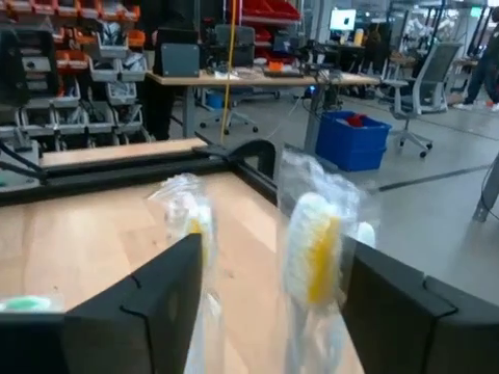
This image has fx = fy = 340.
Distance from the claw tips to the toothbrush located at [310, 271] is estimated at 0.6 inches.
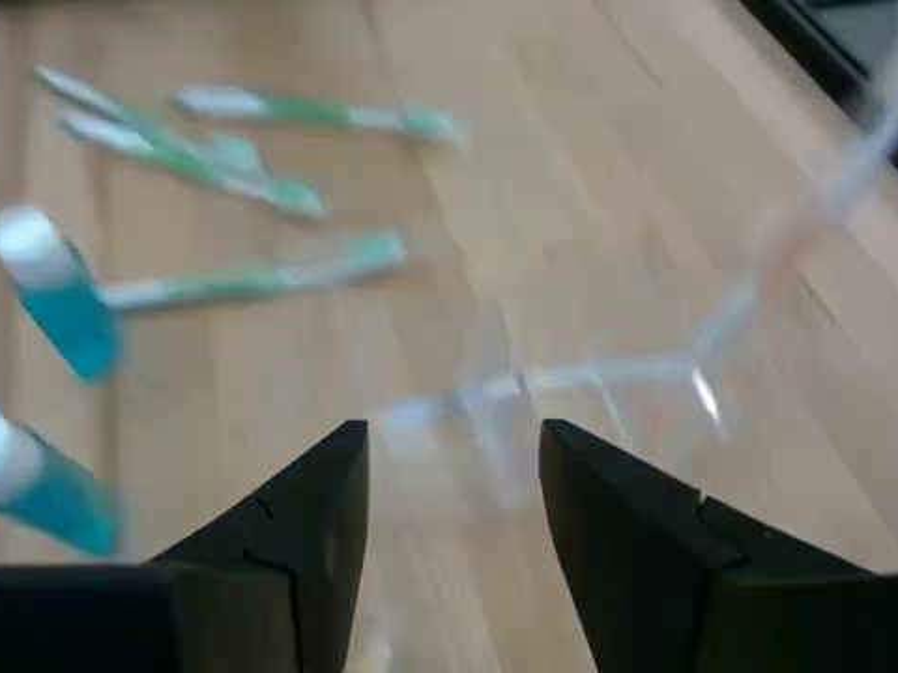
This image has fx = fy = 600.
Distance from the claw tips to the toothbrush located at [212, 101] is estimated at 13.8 inches.
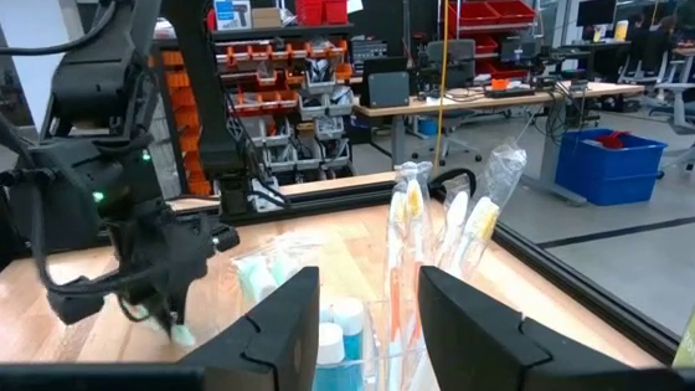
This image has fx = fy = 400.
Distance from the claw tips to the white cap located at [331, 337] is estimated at 7.2 inches.
